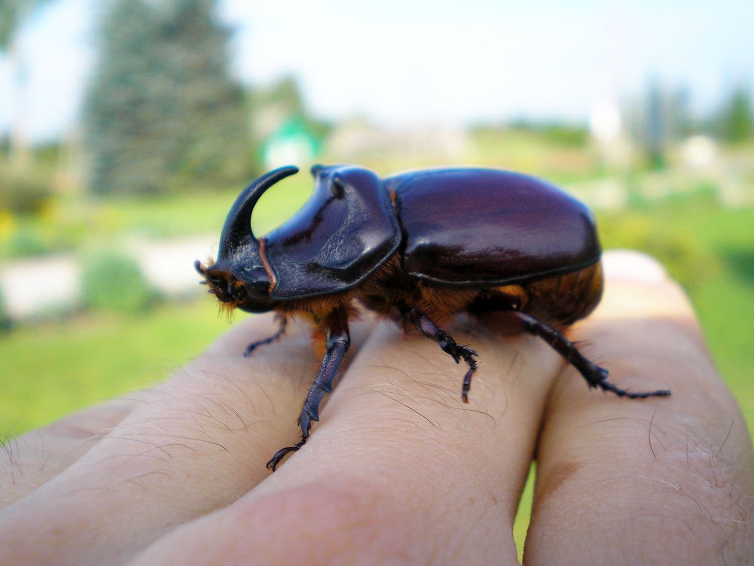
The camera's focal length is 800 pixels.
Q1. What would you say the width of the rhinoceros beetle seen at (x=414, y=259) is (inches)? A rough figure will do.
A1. 1in

